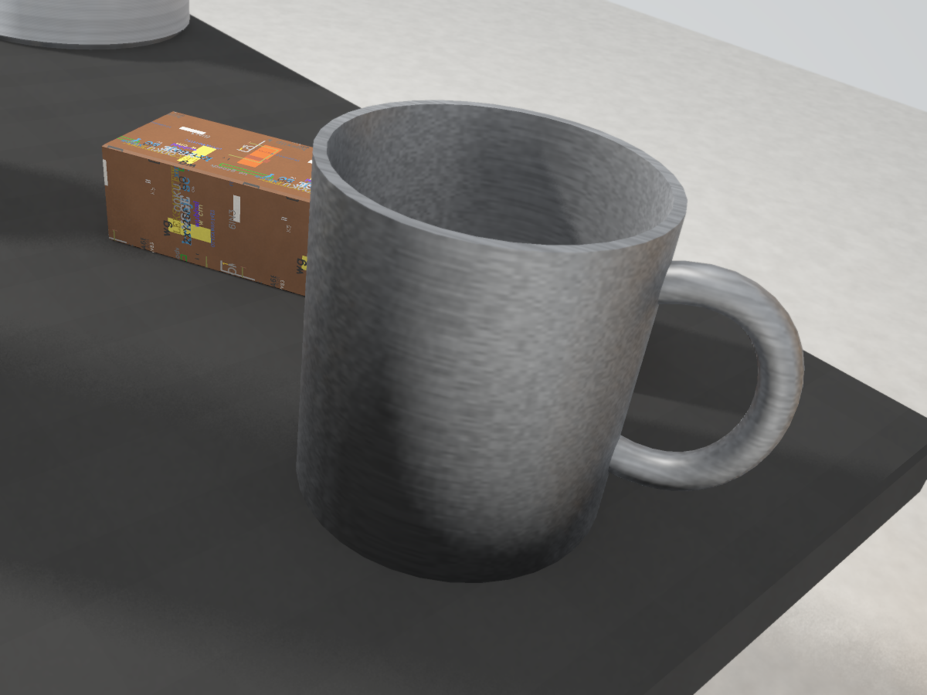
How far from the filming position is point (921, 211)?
3.061 meters

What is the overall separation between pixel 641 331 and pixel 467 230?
7.4 cm

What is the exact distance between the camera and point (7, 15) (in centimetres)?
49.1

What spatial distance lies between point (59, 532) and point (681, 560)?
15.3 centimetres

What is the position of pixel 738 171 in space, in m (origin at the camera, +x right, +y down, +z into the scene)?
(0.950, -0.609, 3.149)

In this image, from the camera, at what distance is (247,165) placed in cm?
31.6

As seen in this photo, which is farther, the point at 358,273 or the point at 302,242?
the point at 302,242

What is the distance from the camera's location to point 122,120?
430 millimetres

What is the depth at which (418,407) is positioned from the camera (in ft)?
0.633

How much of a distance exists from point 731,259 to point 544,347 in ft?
8.118

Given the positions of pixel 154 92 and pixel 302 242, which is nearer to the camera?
pixel 302 242

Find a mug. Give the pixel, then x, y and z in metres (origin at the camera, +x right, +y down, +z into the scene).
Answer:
[499, 339], at (0.007, -0.002, 0.181)

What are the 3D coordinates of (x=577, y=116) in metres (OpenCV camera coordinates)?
(0.425, -0.863, 3.408)

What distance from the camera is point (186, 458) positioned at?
0.242 metres

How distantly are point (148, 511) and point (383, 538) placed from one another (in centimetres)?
5.9

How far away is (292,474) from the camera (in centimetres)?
24.3

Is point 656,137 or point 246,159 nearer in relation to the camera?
point 246,159

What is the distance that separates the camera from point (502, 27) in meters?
4.392
